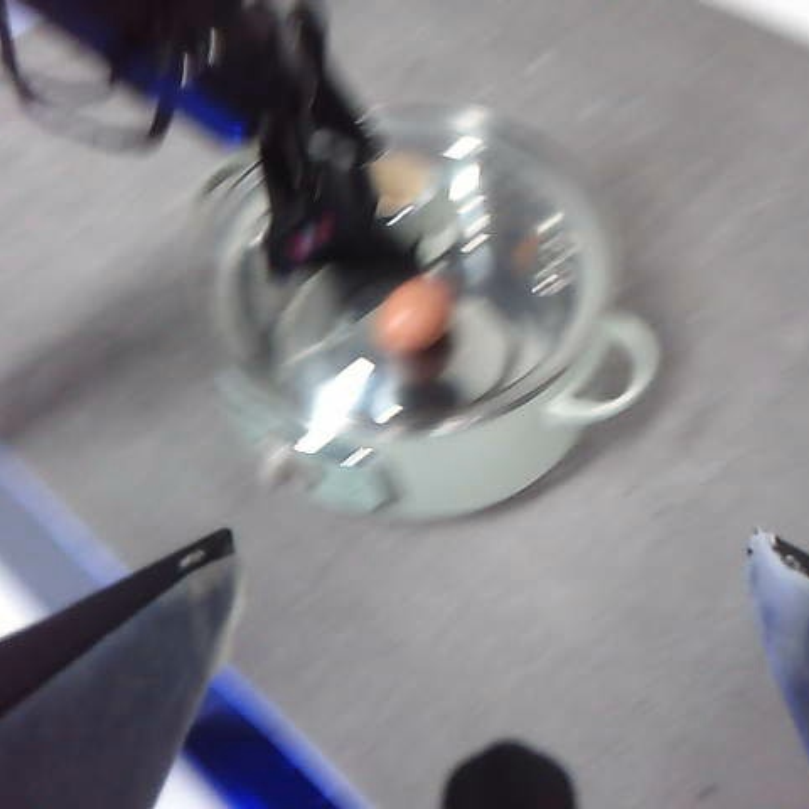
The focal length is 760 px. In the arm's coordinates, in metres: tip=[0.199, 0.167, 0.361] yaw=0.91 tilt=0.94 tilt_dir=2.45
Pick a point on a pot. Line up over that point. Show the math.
Pot: at (449, 437)
Going straight down, the gripper lands at: (466, 775)
Gap right in the picture ≈ -0.015 m
Gap up in the picture ≈ 0.144 m
Picture right, in the arm's axes = (cos(yaw), sin(yaw)) = (cos(0.91), sin(0.91)) = (0.614, 0.790)
Picture up, in the arm's axes = (-sin(yaw), cos(yaw)) = (-0.790, 0.614)
Move = gap right × picture right + gap up × picture up = -0.015 × (0.614, 0.790) + 0.144 × (-0.790, 0.614) = (-0.123, 0.077) m
Target = tip + move = (0.199, 0.167) + (-0.123, 0.077) = (0.076, 0.244) m
Length of the move = √((-0.123)² + 0.077²) = 0.145 m
Already lined up (within 0.02 m)? 0.145 ≥ 0.02, so no
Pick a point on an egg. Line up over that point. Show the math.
Egg: at (415, 312)
Going straight down, the gripper lands at: (466, 775)
Gap right in the picture ≈ -0.040 m
Gap up in the picture ≈ 0.257 m
Picture right, in the arm's axes = (cos(yaw), sin(yaw)) = (cos(0.91), sin(0.91)) = (0.614, 0.790)
Picture up, in the arm's axes = (-sin(yaw), cos(yaw)) = (-0.790, 0.614)
Move = gap right × picture right + gap up × picture up = -0.040 × (0.614, 0.790) + 0.257 × (-0.790, 0.614) = (-0.228, 0.126) m
Target = tip + move = (0.199, 0.167) + (-0.228, 0.126) = (-0.029, 0.293) m
Length of the move = √((-0.228)² + 0.126²) = 0.260 m
Already lined up (within 0.02 m)? 0.260 ≥ 0.02, so no
